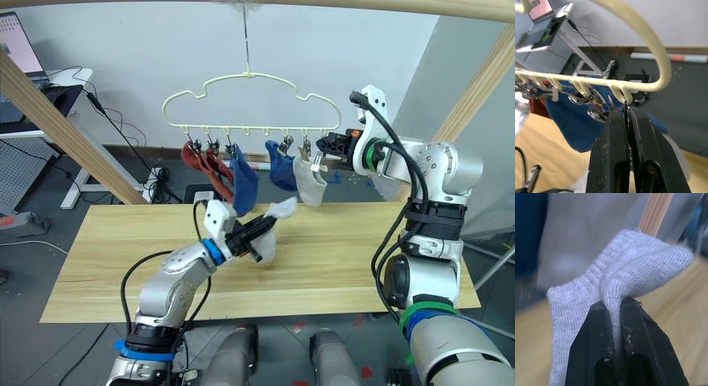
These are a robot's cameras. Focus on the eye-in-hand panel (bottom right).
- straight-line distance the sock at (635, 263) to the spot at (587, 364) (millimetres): 54
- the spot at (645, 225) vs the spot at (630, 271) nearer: spot at (630, 271)
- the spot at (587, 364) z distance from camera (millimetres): 61
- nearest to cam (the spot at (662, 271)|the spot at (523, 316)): spot at (662, 271)
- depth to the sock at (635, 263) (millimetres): 98
